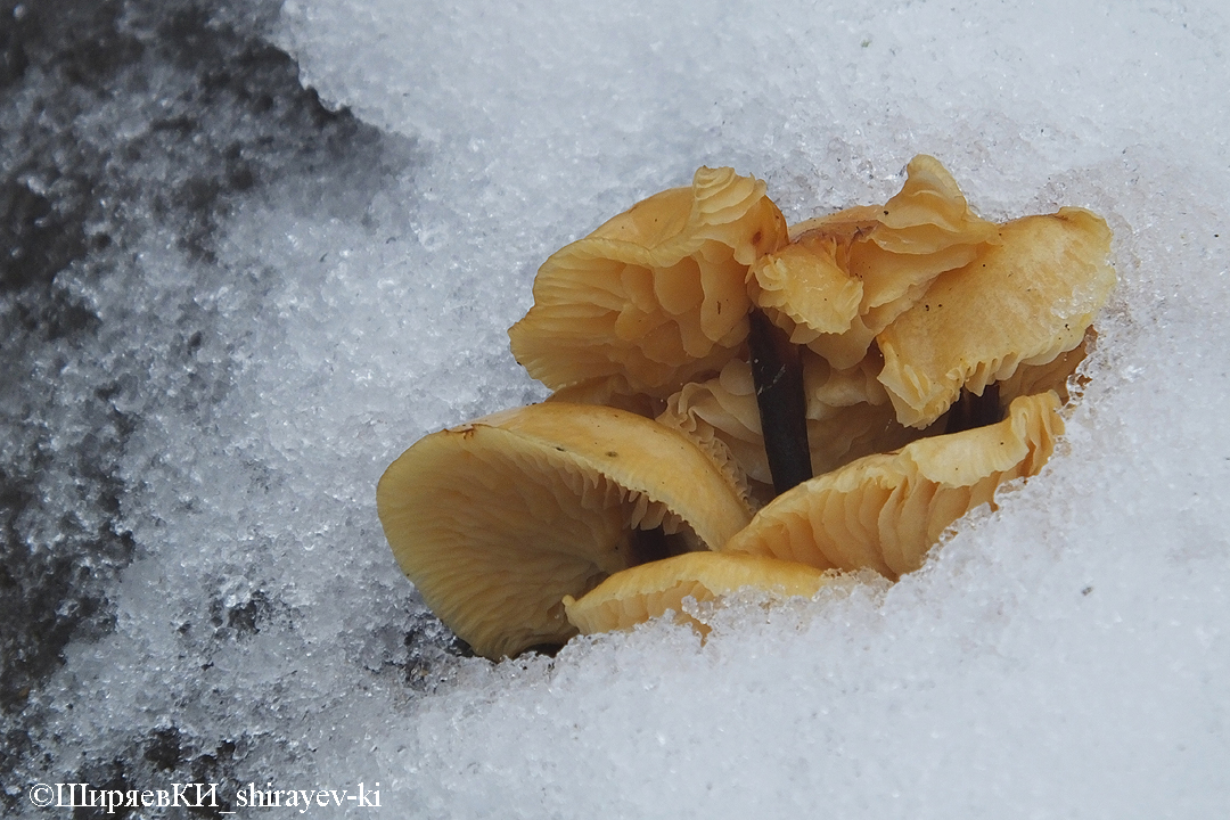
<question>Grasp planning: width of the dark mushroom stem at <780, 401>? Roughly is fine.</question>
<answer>6 millimeters</answer>
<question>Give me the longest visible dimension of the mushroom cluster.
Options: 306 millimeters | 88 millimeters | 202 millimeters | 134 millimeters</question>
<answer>88 millimeters</answer>
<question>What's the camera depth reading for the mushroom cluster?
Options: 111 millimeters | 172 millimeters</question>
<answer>172 millimeters</answer>
